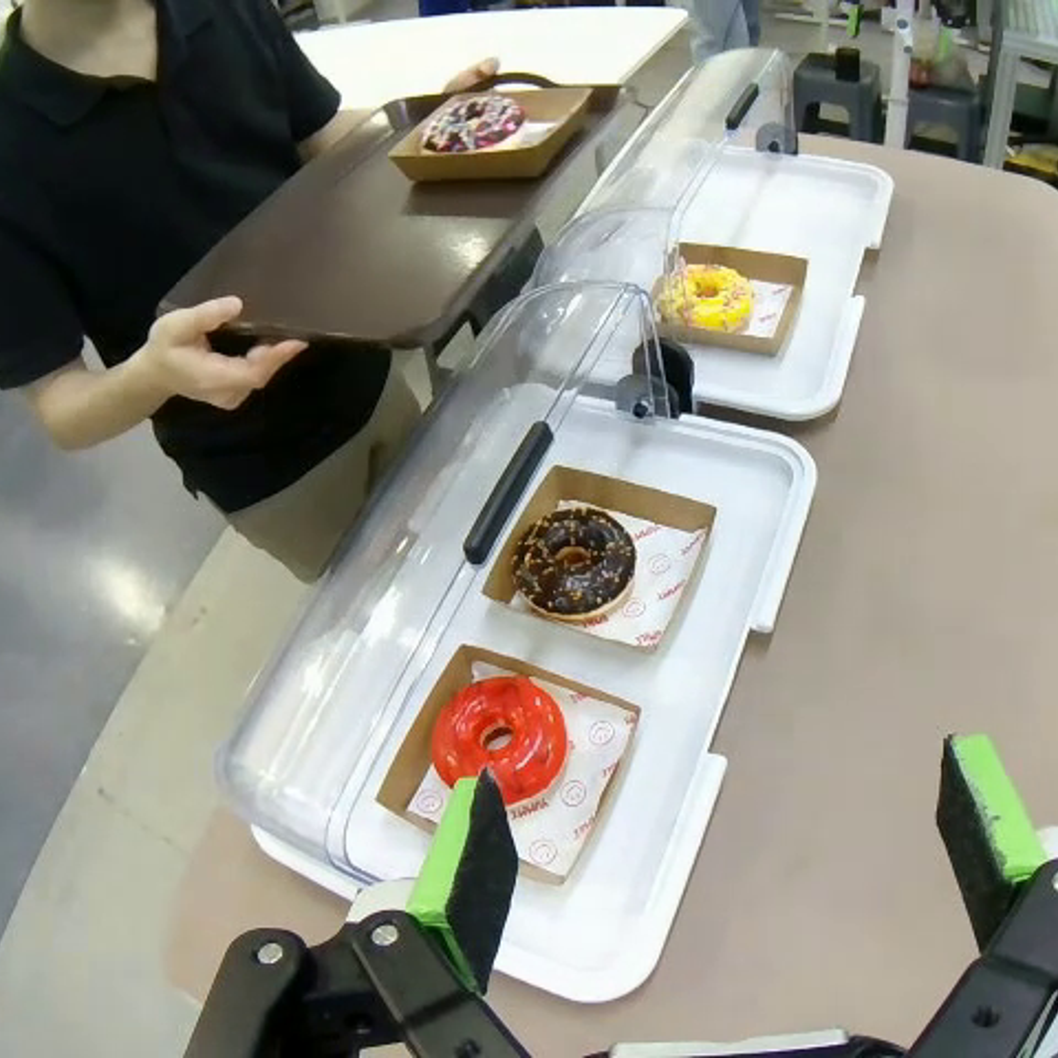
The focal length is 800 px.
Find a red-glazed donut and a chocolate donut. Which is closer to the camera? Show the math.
Red-glazed donut: at (503, 706), depth ≈ 52.3 cm
Chocolate donut: at (576, 556), depth ≈ 59.5 cm
Comparison: 52.3 < 59.5
Closer to the camera: red-glazed donut
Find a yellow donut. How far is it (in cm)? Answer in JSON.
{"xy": [704, 296], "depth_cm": 76.4}
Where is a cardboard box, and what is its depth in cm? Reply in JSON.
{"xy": [763, 265], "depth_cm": 79.5}
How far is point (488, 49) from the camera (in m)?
1.379
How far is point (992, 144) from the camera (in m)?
2.128
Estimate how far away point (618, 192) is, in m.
0.623
